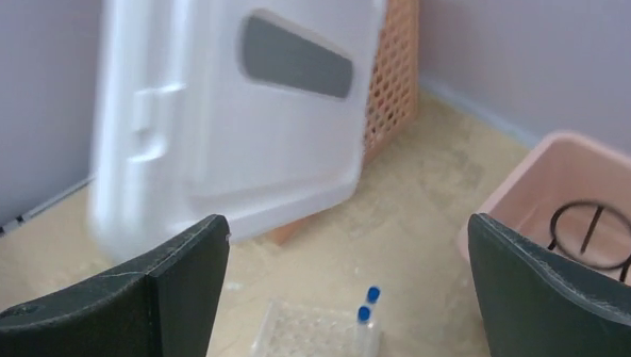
<question>The surface at (199, 171) or the surface at (2, 302): which one is nearer the camera?
1) the surface at (2, 302)
2) the surface at (199, 171)</question>
<answer>2</answer>
<question>The surface at (391, 196) or the surface at (359, 304): which one is nearer the camera?
1) the surface at (391, 196)
2) the surface at (359, 304)</question>
<answer>2</answer>
<question>The surface at (164, 21) or the surface at (35, 257): which one is nearer the camera?
1) the surface at (35, 257)
2) the surface at (164, 21)</question>
<answer>2</answer>
